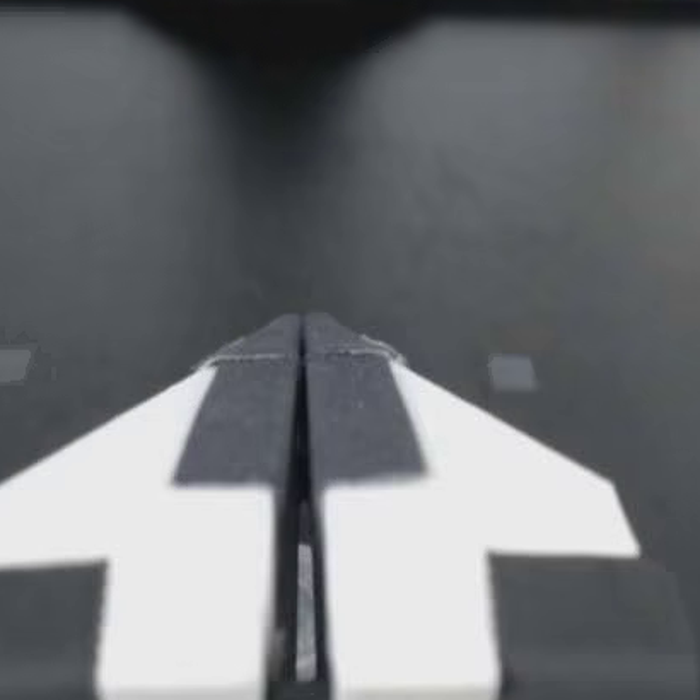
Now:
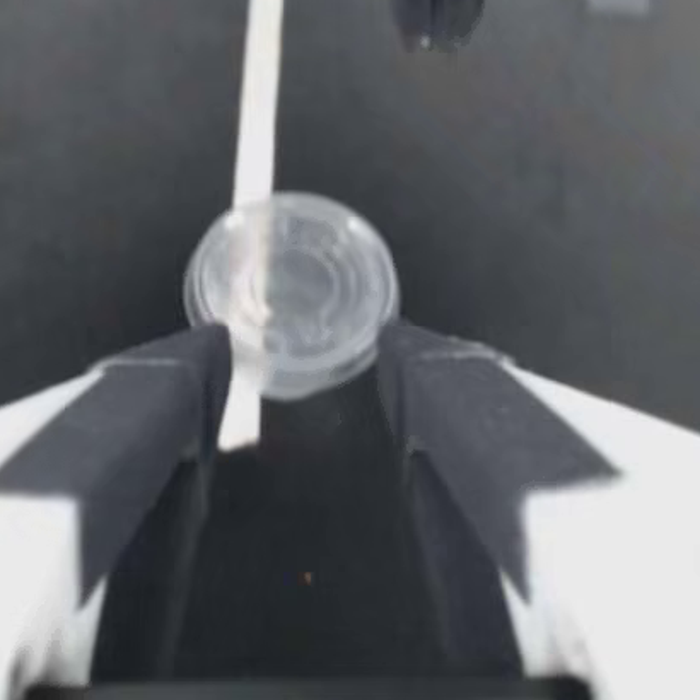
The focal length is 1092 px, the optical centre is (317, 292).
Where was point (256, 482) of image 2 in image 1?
out of view
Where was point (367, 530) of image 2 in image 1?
out of view
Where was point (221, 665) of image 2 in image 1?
out of view
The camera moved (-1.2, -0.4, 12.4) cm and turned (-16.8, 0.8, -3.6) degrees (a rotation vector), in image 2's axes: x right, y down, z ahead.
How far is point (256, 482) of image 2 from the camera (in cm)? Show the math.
In image 1: out of view, so can't triangulate
Depth ~ 24.3 cm
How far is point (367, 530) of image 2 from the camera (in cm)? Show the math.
In image 1: out of view, so can't triangulate
Depth ~ 23.9 cm
